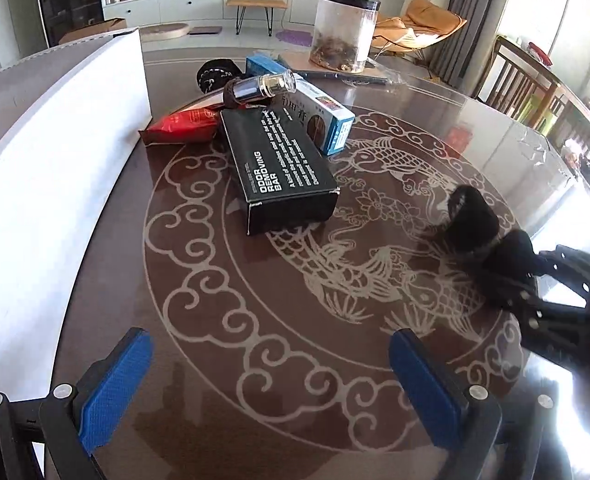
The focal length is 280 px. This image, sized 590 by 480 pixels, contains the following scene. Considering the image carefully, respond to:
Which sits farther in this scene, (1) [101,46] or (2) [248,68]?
(2) [248,68]

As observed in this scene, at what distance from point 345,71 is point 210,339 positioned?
37.4 cm

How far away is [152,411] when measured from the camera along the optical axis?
11.3cm

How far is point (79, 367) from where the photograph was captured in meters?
0.115

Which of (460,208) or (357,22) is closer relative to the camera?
(460,208)

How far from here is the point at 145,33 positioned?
1707 millimetres

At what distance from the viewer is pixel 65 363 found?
11.3 cm

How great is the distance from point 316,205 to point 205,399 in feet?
0.425

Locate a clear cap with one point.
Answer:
(285, 81)

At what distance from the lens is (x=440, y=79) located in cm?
195.3

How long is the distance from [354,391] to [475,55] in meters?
2.653

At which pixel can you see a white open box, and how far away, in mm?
(30, 187), 93 mm

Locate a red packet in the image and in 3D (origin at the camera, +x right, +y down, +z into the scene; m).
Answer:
(182,126), at (-0.087, -0.091, 0.199)

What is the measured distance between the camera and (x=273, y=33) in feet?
6.446

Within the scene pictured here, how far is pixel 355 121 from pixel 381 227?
144 millimetres

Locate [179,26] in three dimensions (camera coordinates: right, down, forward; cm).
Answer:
(-93.5, -186.5, 179.2)

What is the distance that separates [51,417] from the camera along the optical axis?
0.139 feet

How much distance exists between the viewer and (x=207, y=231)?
7.07 inches

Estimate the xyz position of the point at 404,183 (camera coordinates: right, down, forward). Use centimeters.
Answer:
(10.0, -5.1, 24.1)

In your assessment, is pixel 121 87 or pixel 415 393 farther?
pixel 121 87

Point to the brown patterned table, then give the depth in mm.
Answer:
[228,437], 114 mm
